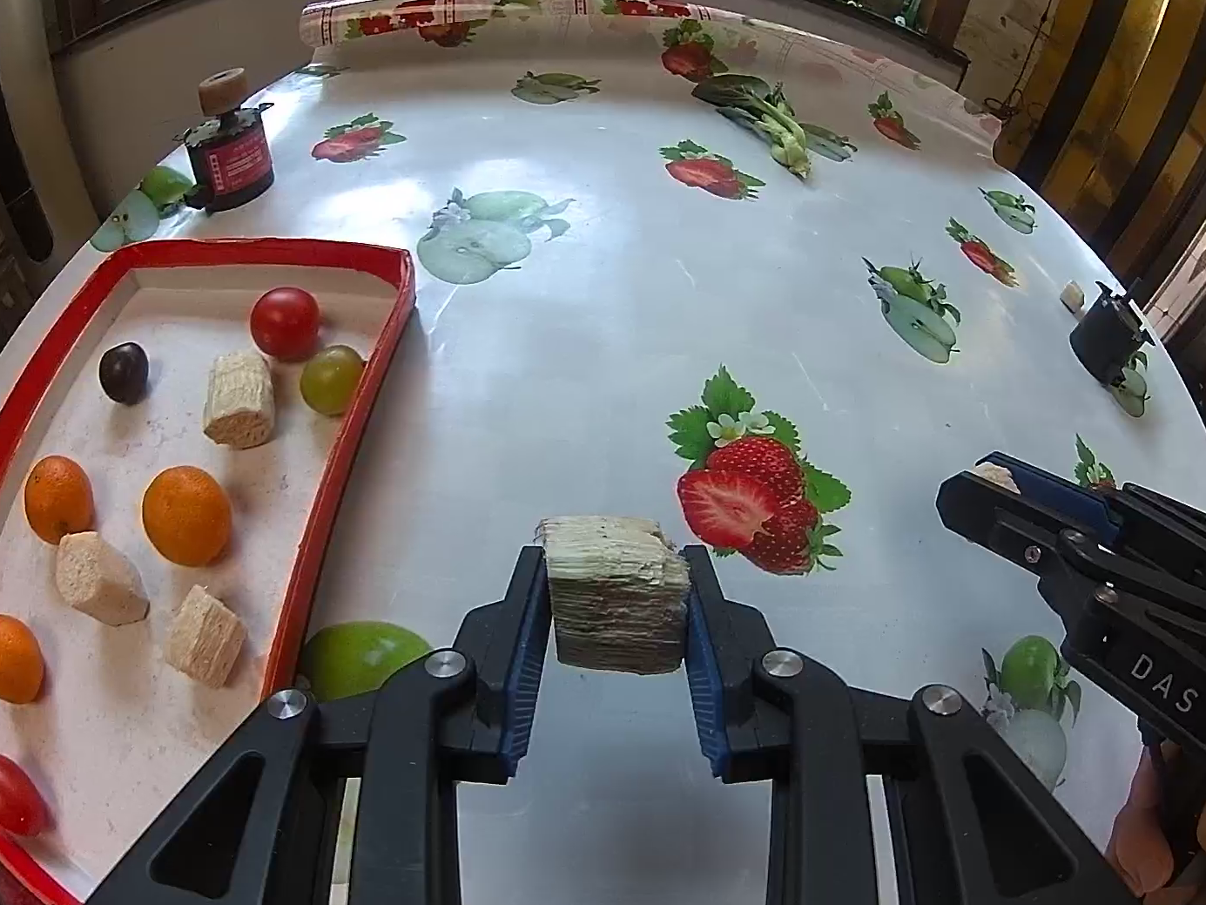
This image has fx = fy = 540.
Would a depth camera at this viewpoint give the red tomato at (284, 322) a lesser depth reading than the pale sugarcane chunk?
No.

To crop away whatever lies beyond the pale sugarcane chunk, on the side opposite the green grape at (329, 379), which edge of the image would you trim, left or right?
Right.

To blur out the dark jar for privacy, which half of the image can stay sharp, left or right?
Right.

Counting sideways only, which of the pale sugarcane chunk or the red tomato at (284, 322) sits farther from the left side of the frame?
The pale sugarcane chunk.

